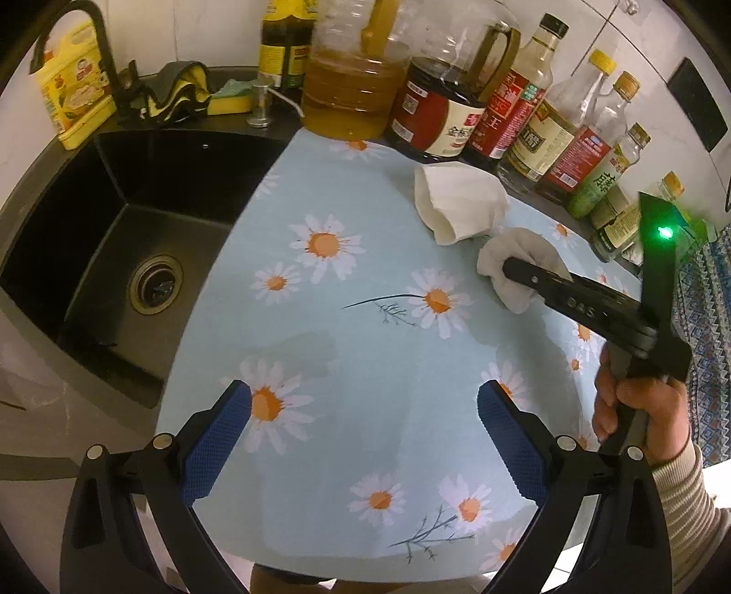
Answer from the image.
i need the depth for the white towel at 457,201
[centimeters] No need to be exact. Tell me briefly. The range from the camera to the white towel at 457,201 is 24 centimeters.
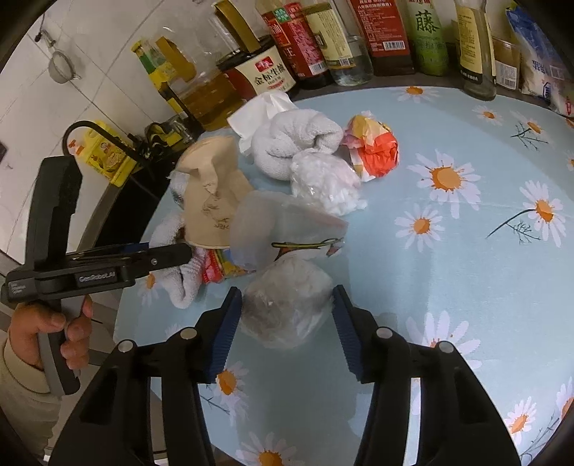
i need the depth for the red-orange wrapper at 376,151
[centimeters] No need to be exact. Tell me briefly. The range from the camera to the red-orange wrapper at 376,151 is 14 centimeters.
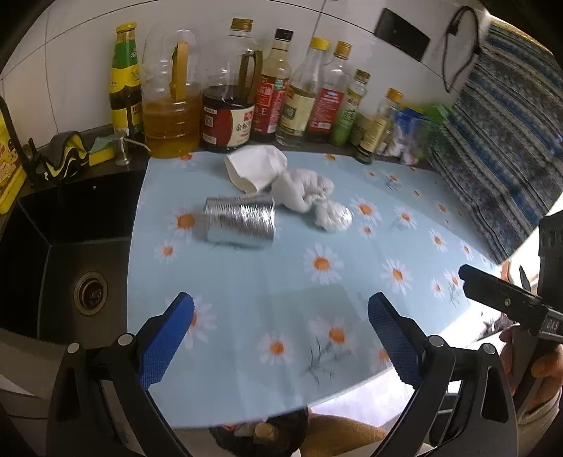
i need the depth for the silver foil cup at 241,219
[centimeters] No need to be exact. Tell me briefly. The range from the camera to the silver foil cup at 241,219 is 25 centimeters.
